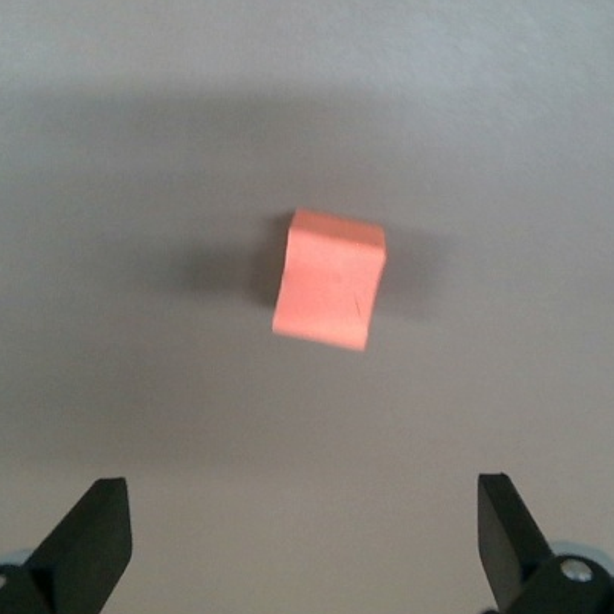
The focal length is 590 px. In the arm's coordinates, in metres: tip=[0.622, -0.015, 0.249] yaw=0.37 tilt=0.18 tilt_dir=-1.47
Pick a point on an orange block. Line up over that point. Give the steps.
Orange block: pixel (329, 279)
Spot straight below the gripper: (338, 274)
Gap right in the picture ~ -0.006 m
Gap up in the picture ~ -0.003 m
Picture right, in the arm's axes = (cos(yaw), sin(yaw)) = (cos(0.37), sin(0.37)) = (0.932, 0.362)
Picture up, in the arm's axes = (-sin(yaw), cos(yaw)) = (-0.362, 0.932)
Move = gap right * picture right + gap up * picture up = -0.006 * (0.932, 0.362) + (-0.003) * (-0.362, 0.932) = (-0.005, -0.005) m
New position = tip + move = (0.622, -0.015) + (-0.005, -0.005) = (0.617, -0.020) m
Distance to move = sqrt((-0.005)**2 + (-0.005)**2) = 0.007 m
Lined up to begin with (within 0.02 m)? 0.007 < 0.02, so yes
